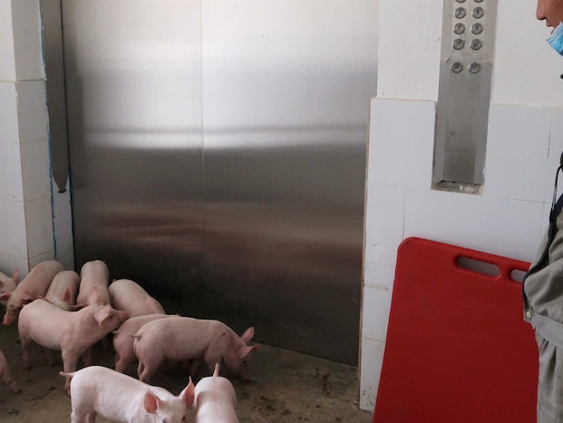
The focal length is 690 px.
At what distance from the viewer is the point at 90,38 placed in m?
3.31

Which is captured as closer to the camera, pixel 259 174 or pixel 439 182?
pixel 439 182

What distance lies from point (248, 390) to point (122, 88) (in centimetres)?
154

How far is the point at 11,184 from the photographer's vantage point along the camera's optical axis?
11.0ft

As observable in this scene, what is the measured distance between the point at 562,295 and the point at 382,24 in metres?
1.21

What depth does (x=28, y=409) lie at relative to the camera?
259cm

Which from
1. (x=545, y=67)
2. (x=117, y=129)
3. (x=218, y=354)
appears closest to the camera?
(x=545, y=67)

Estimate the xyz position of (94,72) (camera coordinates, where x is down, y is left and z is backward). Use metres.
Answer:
(-0.69, 0.92, -3.35)

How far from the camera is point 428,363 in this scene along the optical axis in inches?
91.1

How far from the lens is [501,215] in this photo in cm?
224

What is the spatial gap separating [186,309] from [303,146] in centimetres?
106

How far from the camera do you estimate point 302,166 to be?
2932 millimetres

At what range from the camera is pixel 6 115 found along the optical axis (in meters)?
3.28

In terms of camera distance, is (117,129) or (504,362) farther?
(117,129)

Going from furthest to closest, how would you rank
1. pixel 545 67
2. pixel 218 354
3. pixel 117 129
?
pixel 117 129, pixel 218 354, pixel 545 67

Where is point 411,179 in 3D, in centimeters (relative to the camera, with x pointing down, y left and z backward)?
(-11, -43, -236)

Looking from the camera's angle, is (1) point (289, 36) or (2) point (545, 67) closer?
(2) point (545, 67)

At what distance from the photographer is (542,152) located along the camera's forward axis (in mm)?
2140

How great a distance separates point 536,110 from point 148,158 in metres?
1.84

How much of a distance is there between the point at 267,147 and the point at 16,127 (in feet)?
4.12

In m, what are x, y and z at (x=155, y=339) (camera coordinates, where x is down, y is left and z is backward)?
(0.49, 0.48, -2.62)

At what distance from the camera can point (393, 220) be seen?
2.41m

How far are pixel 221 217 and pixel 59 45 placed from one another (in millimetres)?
1206
